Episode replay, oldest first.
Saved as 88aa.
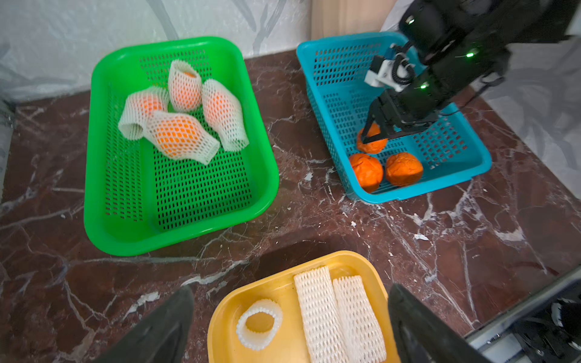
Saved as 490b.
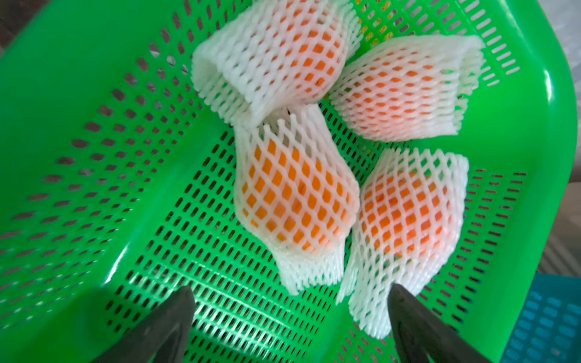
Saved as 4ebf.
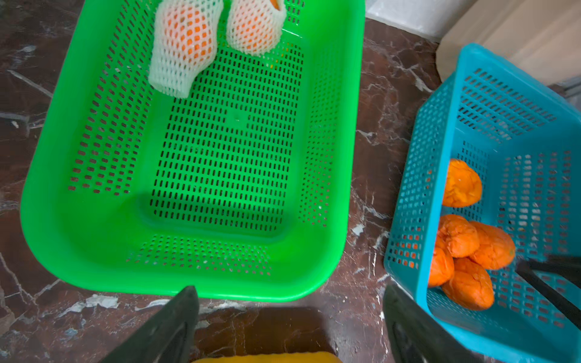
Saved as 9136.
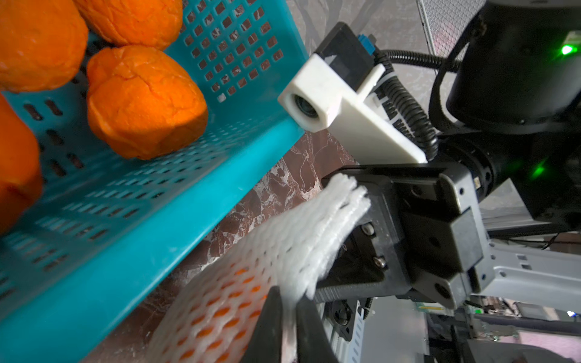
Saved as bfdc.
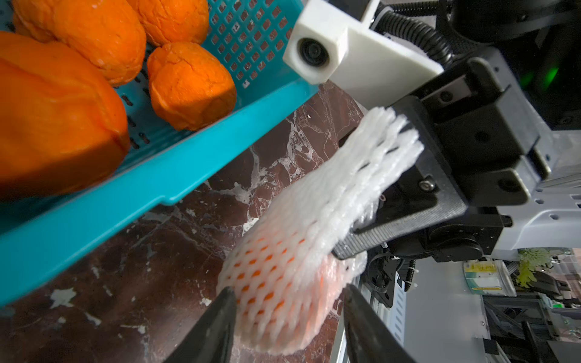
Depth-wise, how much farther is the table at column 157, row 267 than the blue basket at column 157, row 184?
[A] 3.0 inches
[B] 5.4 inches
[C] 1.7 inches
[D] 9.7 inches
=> A
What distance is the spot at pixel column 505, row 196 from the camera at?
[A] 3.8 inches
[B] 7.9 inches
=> A
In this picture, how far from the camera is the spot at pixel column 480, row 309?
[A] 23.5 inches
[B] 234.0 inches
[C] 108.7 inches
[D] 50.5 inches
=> A
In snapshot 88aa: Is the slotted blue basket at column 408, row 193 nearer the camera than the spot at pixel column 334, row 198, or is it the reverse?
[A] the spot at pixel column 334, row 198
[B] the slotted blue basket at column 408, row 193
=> B
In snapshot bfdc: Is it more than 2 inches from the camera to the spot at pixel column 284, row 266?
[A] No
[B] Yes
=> B
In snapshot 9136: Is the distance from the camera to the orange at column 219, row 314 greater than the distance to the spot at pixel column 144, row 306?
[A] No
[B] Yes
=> A
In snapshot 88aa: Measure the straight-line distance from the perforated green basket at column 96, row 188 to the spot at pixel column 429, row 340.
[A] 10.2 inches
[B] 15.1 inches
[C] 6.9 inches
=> B
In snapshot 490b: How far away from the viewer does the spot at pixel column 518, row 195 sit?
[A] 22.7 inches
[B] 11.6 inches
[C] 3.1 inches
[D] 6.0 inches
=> D
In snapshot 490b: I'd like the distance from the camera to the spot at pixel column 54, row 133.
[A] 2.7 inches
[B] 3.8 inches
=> A
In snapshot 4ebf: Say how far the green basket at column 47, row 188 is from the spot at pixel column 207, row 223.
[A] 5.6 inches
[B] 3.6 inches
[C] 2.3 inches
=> A
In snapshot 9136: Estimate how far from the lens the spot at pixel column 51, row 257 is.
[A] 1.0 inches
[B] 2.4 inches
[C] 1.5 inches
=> B
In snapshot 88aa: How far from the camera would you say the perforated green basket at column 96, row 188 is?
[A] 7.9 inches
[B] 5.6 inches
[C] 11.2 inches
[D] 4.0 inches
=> C
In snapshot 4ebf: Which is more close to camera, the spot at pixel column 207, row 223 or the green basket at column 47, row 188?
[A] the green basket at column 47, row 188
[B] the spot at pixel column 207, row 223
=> A
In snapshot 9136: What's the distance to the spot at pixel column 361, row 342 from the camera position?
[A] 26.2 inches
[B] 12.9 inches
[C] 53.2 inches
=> B
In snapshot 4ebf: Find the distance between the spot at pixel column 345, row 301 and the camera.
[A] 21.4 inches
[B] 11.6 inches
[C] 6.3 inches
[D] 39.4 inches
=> B
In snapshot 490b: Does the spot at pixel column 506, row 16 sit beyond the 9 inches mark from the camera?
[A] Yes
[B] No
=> B
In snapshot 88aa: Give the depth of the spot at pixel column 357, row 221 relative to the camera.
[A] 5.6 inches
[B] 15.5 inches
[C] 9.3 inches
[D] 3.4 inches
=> B
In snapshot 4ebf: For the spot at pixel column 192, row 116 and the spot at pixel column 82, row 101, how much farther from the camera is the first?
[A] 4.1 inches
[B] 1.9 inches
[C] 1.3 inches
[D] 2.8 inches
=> A
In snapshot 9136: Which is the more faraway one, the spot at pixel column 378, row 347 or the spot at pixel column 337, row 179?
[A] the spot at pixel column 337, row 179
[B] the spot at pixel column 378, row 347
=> B
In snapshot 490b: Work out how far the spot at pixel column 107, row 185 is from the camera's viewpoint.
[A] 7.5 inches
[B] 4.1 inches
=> B
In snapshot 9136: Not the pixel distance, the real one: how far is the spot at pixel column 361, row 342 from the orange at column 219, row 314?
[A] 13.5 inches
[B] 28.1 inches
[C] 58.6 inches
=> A
